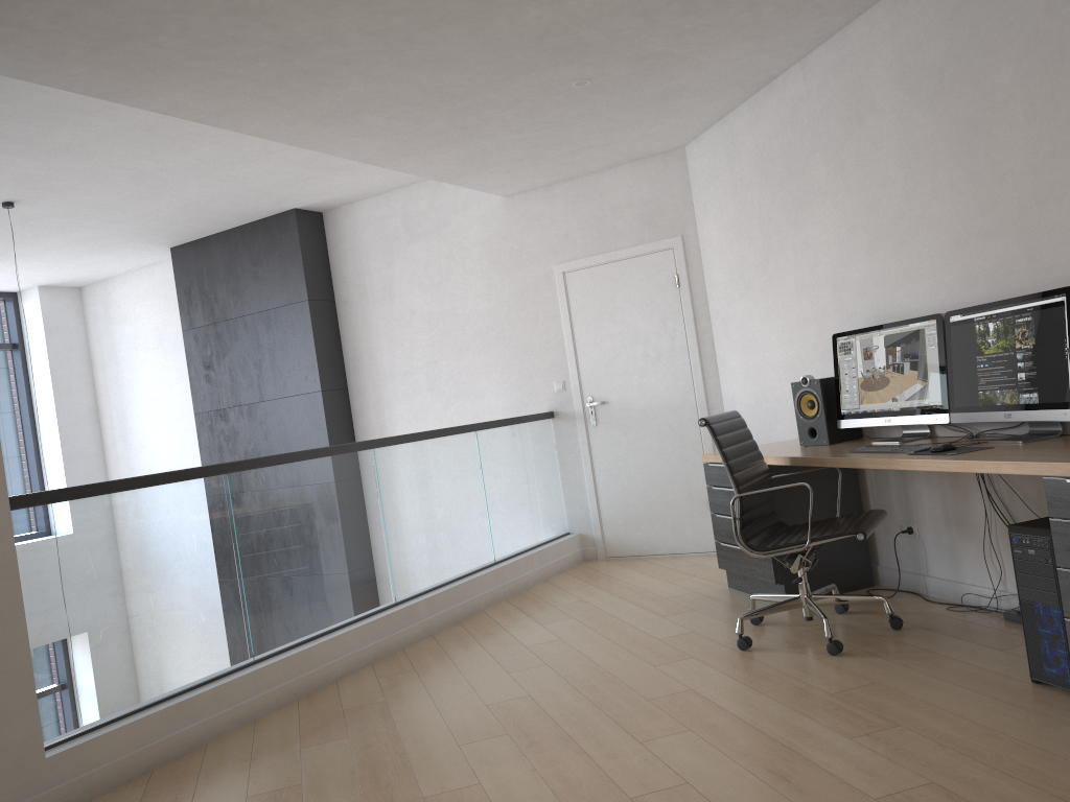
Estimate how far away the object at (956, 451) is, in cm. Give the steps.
Endpoints: (909, 454), (993, 448)
Real size ≈ 31.7 cm
Size in pixels = √((993 − 909)² + (454 − 448)²) = 84 px
Focal length ≈ 930 px
Depth = focal length × real size ÷ size in pixels = 930 × 31.7 ÷ 84 = 351.0 cm
